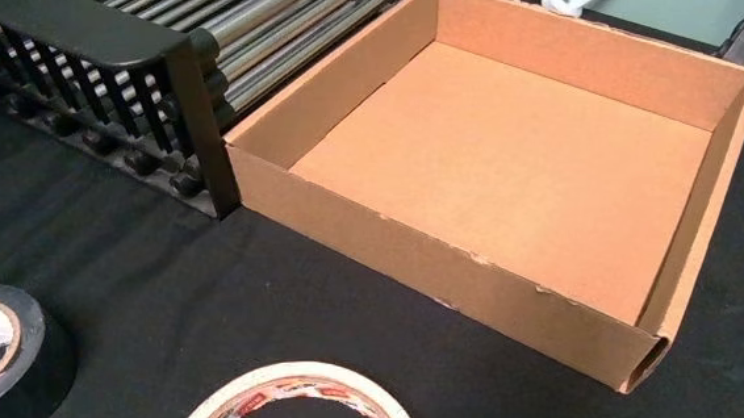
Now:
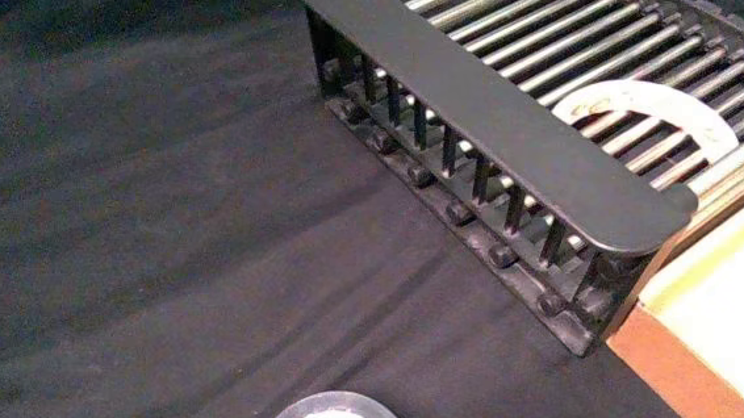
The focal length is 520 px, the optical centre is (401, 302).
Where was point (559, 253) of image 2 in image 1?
[170, 135]
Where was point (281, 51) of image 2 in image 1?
out of view
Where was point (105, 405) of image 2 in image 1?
out of view
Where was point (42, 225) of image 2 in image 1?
out of view
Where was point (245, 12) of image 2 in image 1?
out of view
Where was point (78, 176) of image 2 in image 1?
out of view
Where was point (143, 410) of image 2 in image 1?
out of view
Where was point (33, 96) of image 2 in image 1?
out of view
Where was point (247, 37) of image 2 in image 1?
out of view
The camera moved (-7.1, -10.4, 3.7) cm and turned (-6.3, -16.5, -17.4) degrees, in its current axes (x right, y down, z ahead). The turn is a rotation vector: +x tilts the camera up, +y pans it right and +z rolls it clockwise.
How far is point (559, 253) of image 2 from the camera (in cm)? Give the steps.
In image 1: (170, 135)
Lens distortion: small
With the camera's turn undone = (170, 135) rotated by (6.3, 16.5, 17.4) degrees = (390, 45)
Disparity in y = 45 - 253 = -208 px
Pixels from centre = 45 - 302 = -257 px
Depth = (focal length * move down - pixels from centre * move ahead) / disparity = (520 * (-10.4) - (-257) * 3.7) / (-208) = (-5408 - (-950.9)) / (-208) = -4457.1 / (-208) = 21.4 cm
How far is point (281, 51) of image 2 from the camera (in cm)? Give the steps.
In image 1: out of view, so can't triangulate
Estimated depth ~ 34.5 cm
